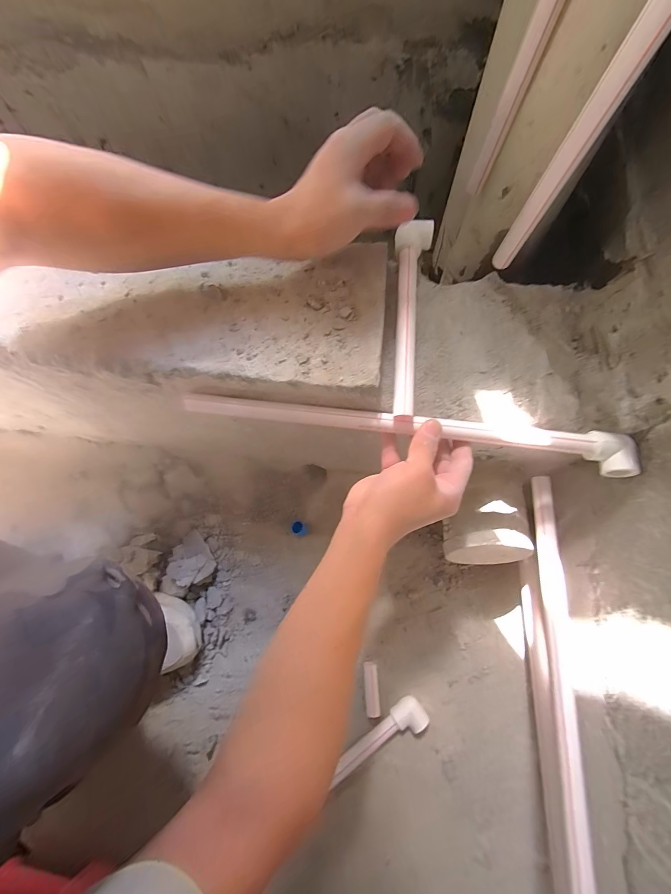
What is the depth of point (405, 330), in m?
0.347
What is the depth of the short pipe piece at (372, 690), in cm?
49.8
